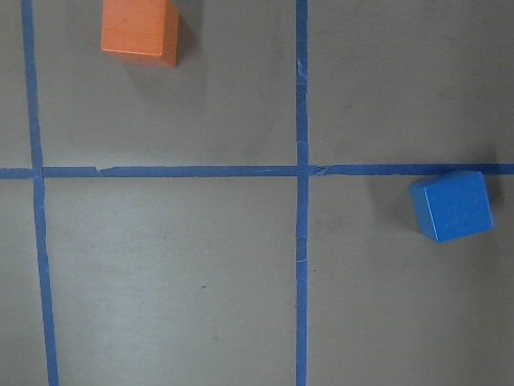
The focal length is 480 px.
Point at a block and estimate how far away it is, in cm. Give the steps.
Position in the image: (139, 20)
Opposite edges: (103, 25), (178, 29)
Size in the image = sqrt((178 - 103)^2 + (29 - 25)^2) = 75 px
Physical size ≈ 6.2 cm
Distance from the camera = focal length * physical size / size in the image = 480 * 6.2 / 75 = 39.7 cm
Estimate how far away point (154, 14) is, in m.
0.380
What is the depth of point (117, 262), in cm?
46.2
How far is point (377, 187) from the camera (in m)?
0.448
